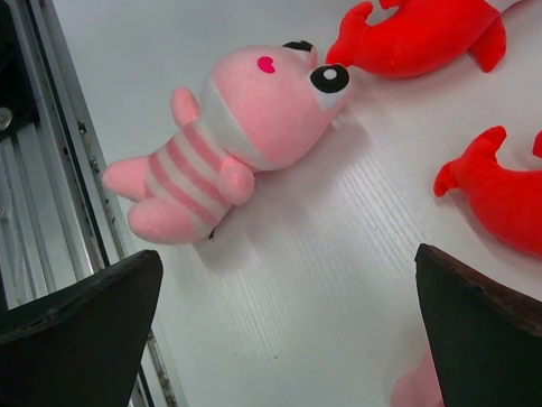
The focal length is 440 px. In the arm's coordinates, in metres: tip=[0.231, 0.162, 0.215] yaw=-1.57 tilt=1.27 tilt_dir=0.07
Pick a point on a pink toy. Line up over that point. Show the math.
Pink toy: pixel (226, 136)
Where the gripper would land: (352, 325)
Gap right in the picture ≈ -0.075 m
Gap up in the picture ≈ 0.123 m
Picture right, in the arm's axes = (cos(yaw), sin(yaw)) = (cos(-1.57), sin(-1.57)) = (0.001, -1.000)
Picture up, in the arm's axes = (-sin(yaw), cos(yaw)) = (1.000, 0.001)
Move = gap right × picture right + gap up × picture up = -0.075 × (0.001, -1.000) + 0.123 × (1.000, 0.001) = (0.123, 0.075) m
New position = tip + move = (0.231, 0.162) + (0.123, 0.075) = (0.354, 0.237) m
Length of the move = √(0.123² + 0.075²) = 0.144 m
Already lined up (within 0.02 m)? 0.144 ≥ 0.02, so no
